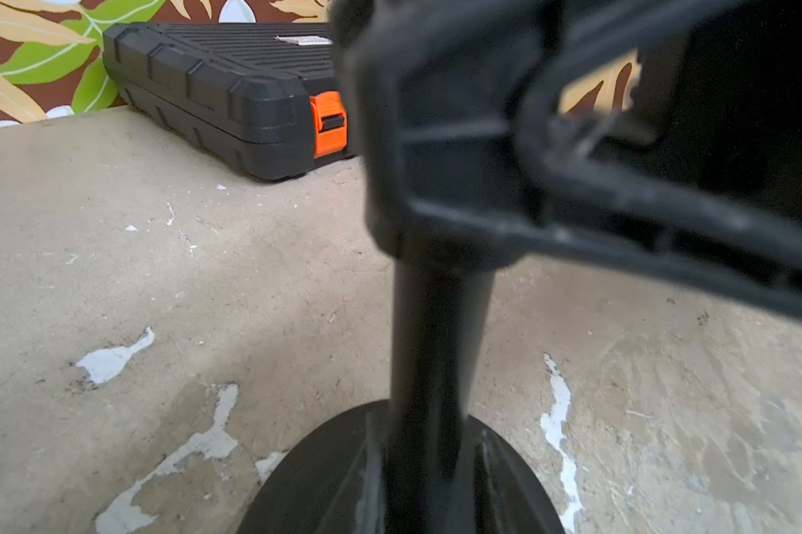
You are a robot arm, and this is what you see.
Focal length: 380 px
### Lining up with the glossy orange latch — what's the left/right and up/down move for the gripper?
For the TCP to aim directly at the glossy orange latch, the required in-plane correction is 9.1 cm to the left and 2.4 cm up.

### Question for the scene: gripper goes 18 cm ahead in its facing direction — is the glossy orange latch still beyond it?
yes

